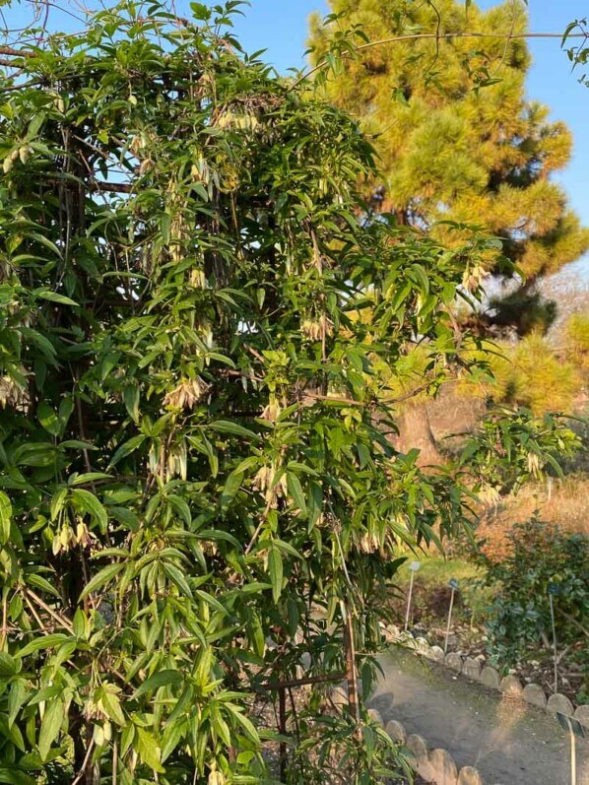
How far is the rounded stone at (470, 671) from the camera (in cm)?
425.8
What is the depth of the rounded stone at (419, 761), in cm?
286.1
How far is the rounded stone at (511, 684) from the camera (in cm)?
397.7
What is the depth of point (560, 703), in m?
3.656
